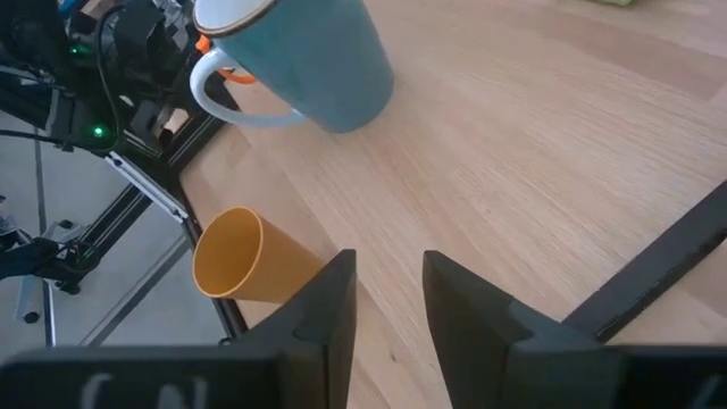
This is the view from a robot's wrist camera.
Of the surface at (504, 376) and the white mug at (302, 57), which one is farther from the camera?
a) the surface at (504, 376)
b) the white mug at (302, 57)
b)
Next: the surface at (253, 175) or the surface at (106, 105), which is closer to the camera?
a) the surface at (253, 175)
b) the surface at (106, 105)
b)
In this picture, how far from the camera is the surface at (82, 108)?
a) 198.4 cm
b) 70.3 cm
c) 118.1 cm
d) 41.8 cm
d)
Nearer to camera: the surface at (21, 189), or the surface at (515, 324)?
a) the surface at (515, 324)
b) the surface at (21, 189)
a)
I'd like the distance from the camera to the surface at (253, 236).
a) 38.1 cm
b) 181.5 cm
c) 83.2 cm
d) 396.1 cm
a)
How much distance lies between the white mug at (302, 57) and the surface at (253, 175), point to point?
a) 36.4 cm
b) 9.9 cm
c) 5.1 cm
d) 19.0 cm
a)
